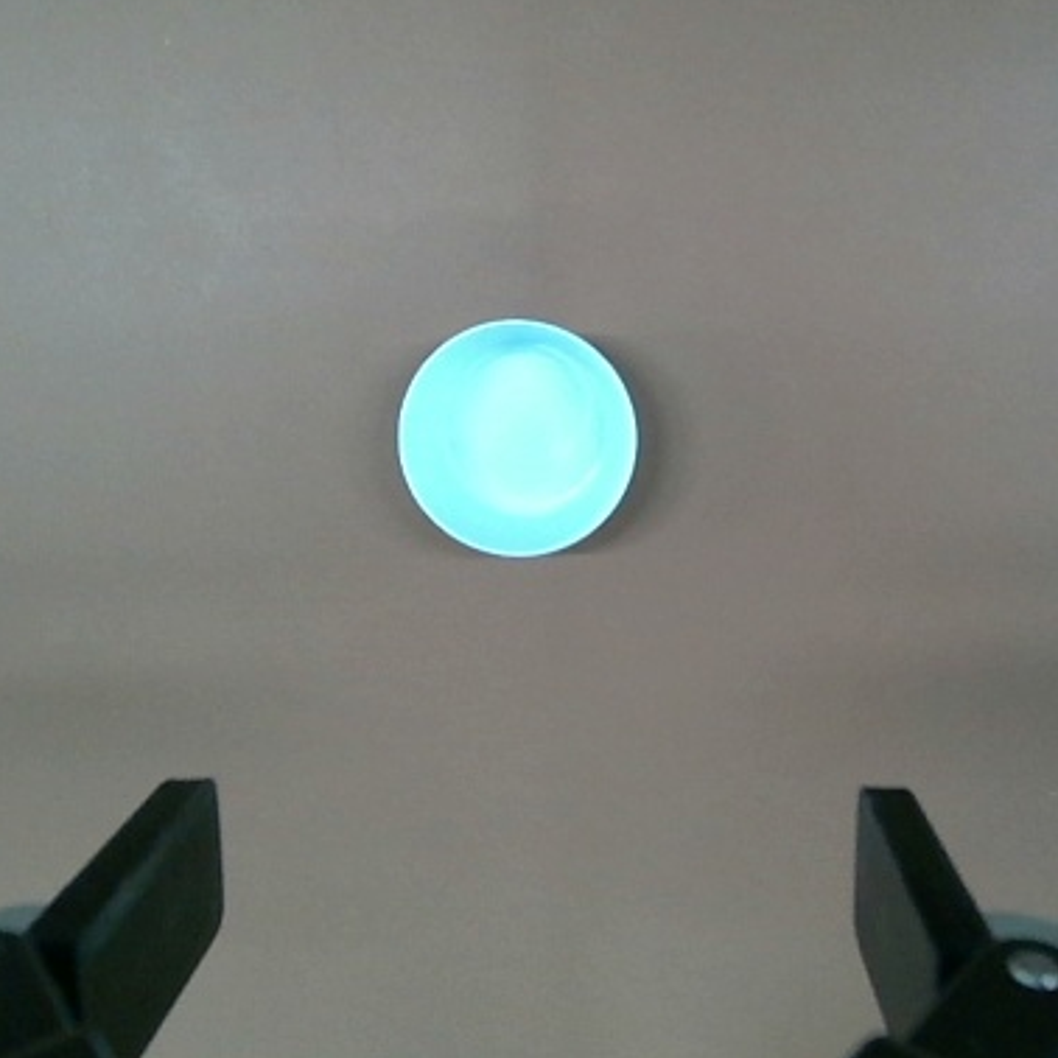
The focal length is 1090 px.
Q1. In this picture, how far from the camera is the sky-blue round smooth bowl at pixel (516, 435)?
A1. 581 millimetres

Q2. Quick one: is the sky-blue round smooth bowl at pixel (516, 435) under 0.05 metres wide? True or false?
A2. false

